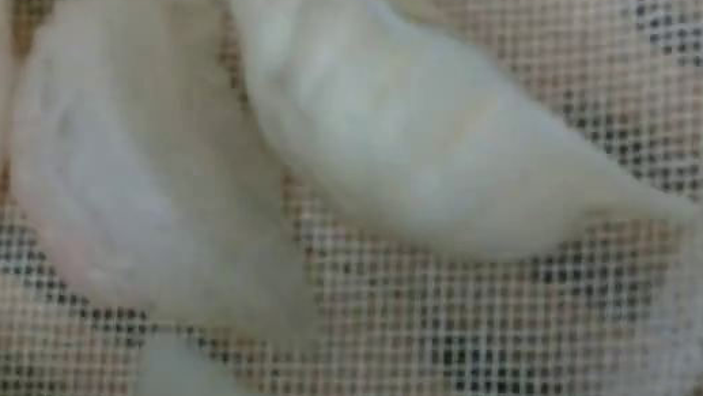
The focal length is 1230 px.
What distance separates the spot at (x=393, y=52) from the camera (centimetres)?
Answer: 11.4 cm
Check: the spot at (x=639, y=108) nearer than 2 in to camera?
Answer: no
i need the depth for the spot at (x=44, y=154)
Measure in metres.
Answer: 0.126 m
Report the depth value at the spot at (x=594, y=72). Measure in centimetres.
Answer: 13.2 cm
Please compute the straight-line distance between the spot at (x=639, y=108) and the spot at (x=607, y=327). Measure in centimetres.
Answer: 2.3 cm
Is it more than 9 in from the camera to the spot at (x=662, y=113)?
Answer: no
